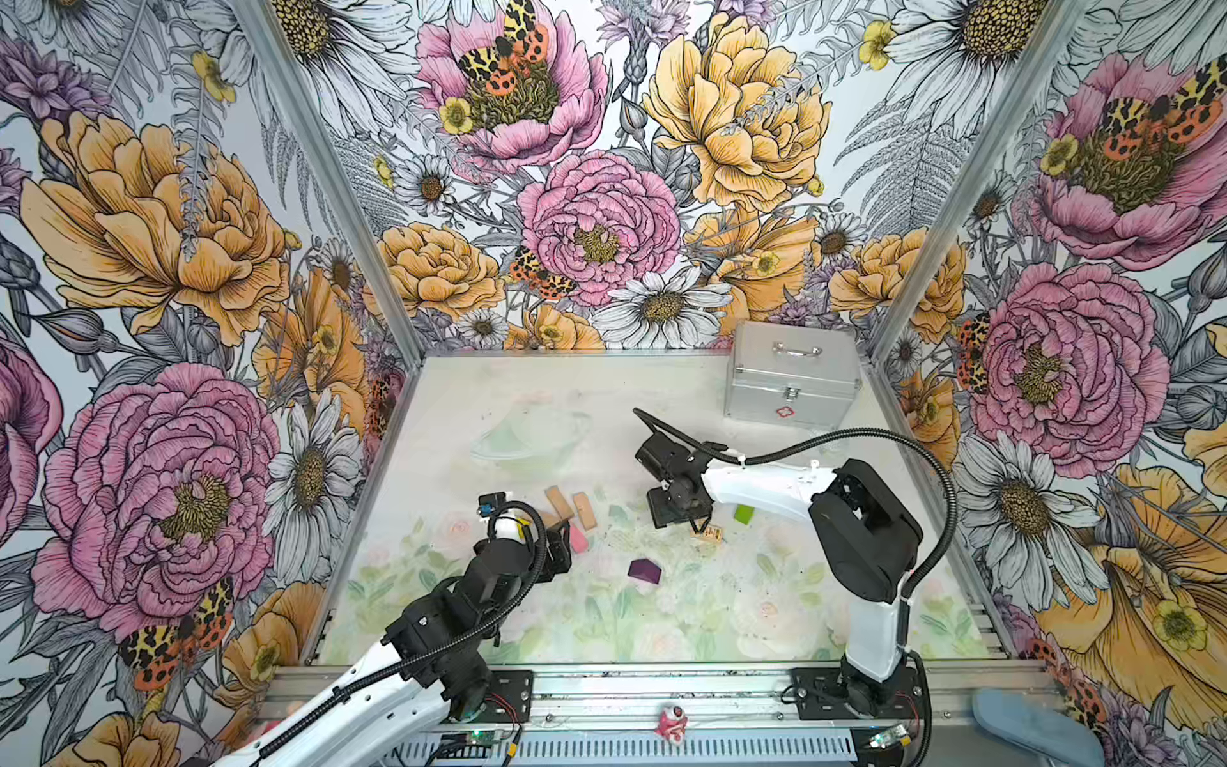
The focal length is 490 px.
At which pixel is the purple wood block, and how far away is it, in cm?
(646, 569), 88.3 cm
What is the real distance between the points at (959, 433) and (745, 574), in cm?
53.2
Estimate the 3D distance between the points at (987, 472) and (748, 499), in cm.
58.7
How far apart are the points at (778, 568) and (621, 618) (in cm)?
30.1
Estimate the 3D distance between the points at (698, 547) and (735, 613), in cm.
12.8
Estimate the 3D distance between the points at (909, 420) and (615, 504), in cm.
74.3
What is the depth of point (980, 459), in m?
0.931
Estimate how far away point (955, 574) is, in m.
0.890
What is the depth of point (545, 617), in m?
0.822
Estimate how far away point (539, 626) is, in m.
0.827
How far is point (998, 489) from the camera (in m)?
0.885
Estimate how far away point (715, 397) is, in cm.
111.4
